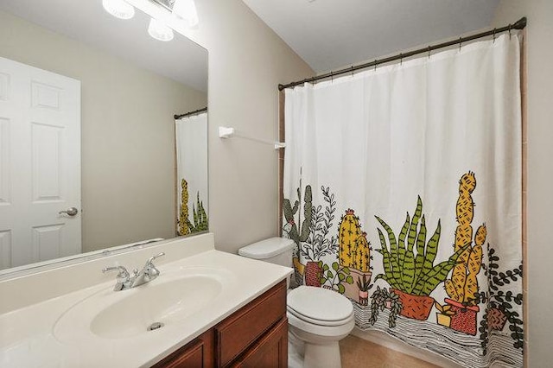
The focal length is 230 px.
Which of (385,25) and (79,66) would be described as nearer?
(79,66)

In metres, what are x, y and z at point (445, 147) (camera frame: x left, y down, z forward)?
(-1.02, -0.22, 1.38)

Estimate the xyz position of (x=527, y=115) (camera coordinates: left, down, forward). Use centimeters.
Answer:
(-132, -36, 120)

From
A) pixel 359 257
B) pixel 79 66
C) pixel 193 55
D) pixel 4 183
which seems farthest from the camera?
pixel 359 257

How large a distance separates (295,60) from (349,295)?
6.87ft

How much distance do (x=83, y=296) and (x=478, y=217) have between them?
189 cm

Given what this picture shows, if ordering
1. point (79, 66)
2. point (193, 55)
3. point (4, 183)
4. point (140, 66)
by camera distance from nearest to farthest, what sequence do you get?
1. point (4, 183)
2. point (79, 66)
3. point (140, 66)
4. point (193, 55)

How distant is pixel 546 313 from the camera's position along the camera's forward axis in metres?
1.09

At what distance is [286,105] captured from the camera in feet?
6.29

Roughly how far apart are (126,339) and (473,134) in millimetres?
1792

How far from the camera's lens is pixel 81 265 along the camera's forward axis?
33.3 inches

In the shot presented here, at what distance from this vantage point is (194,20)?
116 cm

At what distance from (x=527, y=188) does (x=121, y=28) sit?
2126mm

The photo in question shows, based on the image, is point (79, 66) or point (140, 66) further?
point (140, 66)

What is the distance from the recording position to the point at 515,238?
4.05 feet

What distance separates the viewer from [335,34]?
1.90 metres

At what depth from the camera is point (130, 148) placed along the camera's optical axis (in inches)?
40.2

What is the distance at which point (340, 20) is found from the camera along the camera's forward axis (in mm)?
1740

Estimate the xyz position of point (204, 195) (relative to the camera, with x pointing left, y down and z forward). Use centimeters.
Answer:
(42, 7, 133)

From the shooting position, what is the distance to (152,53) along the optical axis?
1.11 meters

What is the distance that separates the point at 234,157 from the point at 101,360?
1180 millimetres

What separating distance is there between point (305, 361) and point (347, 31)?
2382 mm

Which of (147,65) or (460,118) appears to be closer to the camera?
(147,65)
